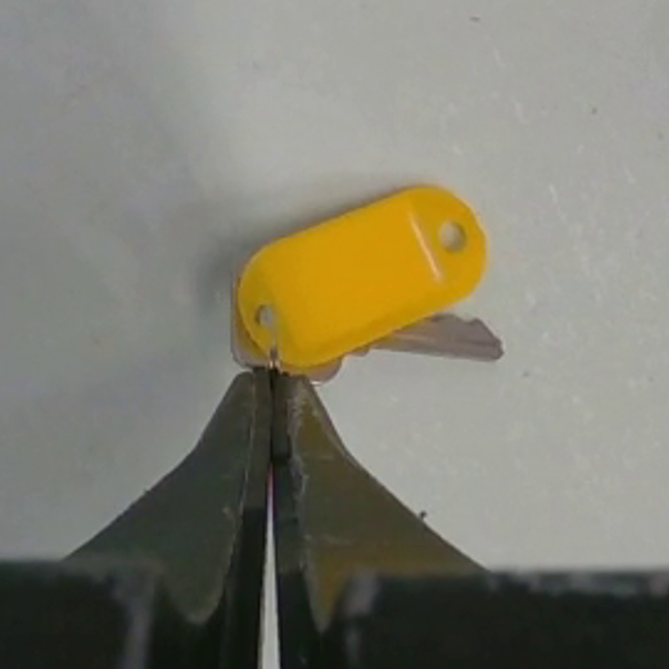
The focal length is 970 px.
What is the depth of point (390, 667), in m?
0.03
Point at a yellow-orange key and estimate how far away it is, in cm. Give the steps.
Pixel: (362, 276)
Endpoints: (243, 328), (479, 225)
Size in the image = √((479 − 243)² + (328 − 225)²) = 257 px
Real size ≈ 4.5 cm
Distance from the camera = focal length × real size ÷ size in the image = 970 × 4.5 ÷ 257 = 17.0 cm
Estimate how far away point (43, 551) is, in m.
0.17
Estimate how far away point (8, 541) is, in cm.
16.6
